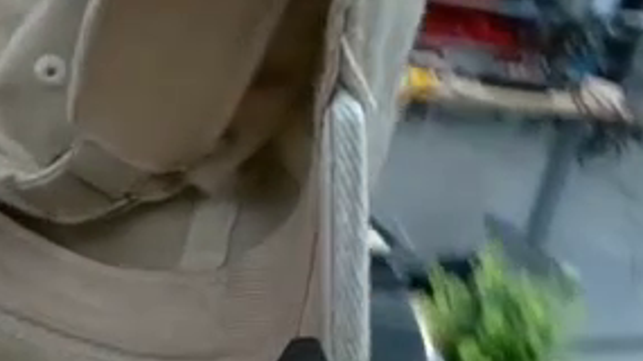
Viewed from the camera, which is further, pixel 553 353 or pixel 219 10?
pixel 553 353

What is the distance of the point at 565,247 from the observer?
3.625 meters

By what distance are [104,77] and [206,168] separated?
0.030 m

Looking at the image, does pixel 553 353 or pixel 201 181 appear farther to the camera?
pixel 553 353

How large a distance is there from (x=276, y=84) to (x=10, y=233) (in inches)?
2.67

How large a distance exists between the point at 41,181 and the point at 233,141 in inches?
1.71

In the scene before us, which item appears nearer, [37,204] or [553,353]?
[37,204]

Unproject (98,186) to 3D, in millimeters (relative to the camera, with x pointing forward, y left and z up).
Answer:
(158, 50, -1)

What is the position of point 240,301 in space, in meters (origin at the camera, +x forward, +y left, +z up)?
(0.145, 0.017, -0.025)

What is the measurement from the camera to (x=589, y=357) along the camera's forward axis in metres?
2.620

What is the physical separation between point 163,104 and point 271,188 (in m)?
0.030

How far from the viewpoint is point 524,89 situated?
9.218 feet

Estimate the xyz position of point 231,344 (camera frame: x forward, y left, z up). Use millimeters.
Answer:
(141, 18, -33)

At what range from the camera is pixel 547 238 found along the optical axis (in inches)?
141.60

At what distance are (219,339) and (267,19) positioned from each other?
0.064 metres

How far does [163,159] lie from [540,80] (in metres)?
2.989

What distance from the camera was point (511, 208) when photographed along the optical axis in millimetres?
3978

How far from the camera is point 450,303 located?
1.862 ft

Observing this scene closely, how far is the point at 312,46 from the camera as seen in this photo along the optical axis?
152 mm

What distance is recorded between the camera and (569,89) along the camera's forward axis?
2.982m

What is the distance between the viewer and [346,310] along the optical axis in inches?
3.76
